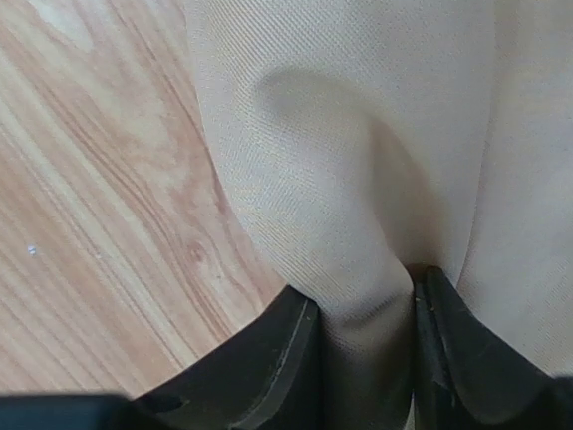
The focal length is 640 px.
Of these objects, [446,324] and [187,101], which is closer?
[446,324]

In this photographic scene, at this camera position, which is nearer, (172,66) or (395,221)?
(395,221)

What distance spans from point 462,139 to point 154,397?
0.082 m

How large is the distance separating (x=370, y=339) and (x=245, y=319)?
0.056 m

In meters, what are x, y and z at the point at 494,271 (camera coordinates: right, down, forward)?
(0.051, 0.014, 0.152)

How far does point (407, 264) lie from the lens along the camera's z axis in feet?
0.435

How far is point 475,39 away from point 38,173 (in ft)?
0.348

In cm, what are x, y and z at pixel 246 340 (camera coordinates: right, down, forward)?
(-0.6, 1.9, 10.0)

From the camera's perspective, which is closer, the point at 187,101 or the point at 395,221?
the point at 395,221

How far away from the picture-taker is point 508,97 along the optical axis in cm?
13.7

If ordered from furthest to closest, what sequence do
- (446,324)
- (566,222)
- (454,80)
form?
(566,222) → (454,80) → (446,324)

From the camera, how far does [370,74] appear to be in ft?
0.369

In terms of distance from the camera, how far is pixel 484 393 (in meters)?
0.073

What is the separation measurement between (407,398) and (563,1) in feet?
0.290

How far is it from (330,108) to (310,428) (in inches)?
2.13

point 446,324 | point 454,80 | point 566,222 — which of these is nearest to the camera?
point 446,324

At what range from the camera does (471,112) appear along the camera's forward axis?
12.9cm

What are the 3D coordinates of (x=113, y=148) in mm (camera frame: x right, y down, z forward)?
(-40, -16, 156)

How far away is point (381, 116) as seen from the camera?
116 millimetres

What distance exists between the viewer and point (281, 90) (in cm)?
11.1

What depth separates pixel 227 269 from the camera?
164 mm

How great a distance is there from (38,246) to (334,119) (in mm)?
92

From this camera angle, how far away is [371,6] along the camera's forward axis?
109 mm
